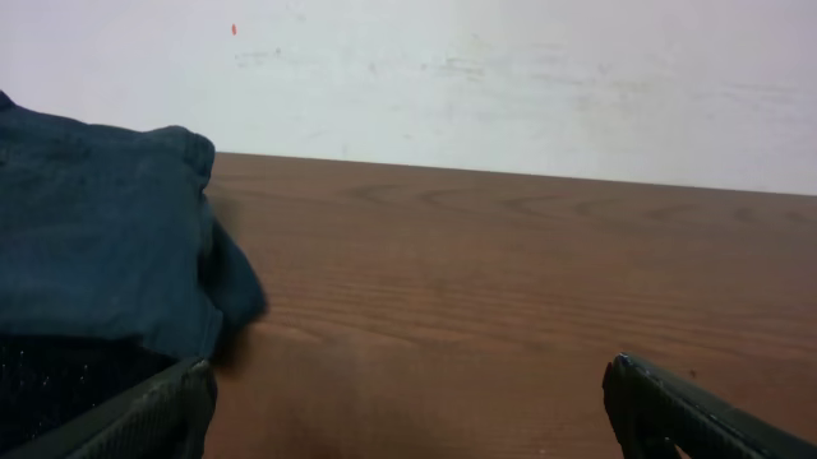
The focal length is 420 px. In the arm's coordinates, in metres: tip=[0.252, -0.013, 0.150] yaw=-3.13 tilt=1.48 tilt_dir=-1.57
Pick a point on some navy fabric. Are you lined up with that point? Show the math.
Navy fabric: pixel (125, 268)
Going straight down, the gripper lands: below the picture
Gap right in the picture: about -0.146 m
Gap up in the picture: about 0.113 m
Picture right, in the arm's axes = (cos(yaw), sin(yaw)) = (cos(-3.13), sin(-3.13)) = (-1.000, -0.012)
Picture up, in the arm's axes = (-sin(yaw), cos(yaw)) = (0.012, -1.000)
Move = gap right * picture right + gap up * picture up = -0.146 * (-1.000, -0.012) + 0.113 * (0.012, -1.000) = (0.147, -0.111) m
Goal = tip + move = (0.252, -0.013) + (0.147, -0.111) = (0.399, -0.124) m
Length of the move = sqrt(0.147^2 + (-0.111)^2) = 0.184 m
Lined up (within 0.02 m)? 0.184 >= 0.02, so no
